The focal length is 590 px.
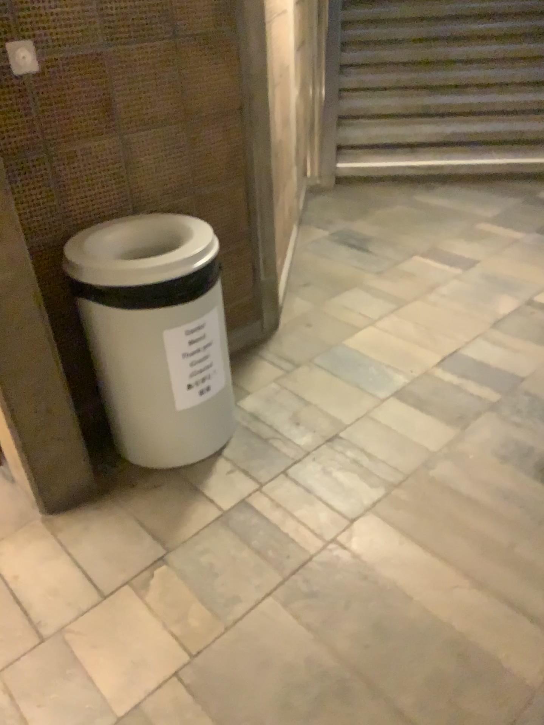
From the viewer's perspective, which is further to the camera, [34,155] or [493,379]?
[493,379]

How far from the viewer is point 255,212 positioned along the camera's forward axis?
240cm

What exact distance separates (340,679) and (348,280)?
6.93 feet

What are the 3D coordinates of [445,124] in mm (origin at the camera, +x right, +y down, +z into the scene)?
(1357, -1795, 4621)

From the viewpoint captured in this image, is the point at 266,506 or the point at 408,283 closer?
the point at 266,506

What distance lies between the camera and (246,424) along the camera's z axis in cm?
217

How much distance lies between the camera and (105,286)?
5.38 ft

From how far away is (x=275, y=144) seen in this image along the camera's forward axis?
2844 mm

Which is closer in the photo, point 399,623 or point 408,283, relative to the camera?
point 399,623

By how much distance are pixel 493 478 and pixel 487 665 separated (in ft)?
2.05

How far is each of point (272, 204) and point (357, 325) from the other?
69cm

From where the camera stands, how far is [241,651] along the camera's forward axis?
4.69ft

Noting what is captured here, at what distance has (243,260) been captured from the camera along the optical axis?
2.48 metres

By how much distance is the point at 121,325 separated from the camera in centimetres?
171

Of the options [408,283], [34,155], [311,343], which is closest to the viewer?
[34,155]

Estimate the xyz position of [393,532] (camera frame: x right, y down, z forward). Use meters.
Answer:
(0.36, 0.51, 1.71)

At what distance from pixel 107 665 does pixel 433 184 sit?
391 centimetres

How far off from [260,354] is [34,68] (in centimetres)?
137

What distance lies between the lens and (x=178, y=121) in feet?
6.63

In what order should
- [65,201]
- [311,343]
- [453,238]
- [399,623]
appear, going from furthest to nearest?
1. [453,238]
2. [311,343]
3. [65,201]
4. [399,623]

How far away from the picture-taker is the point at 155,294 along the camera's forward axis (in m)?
1.66

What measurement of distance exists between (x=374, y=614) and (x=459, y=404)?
3.13 ft

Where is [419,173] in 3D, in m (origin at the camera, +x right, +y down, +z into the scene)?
(1.13, -1.38, 4.51)
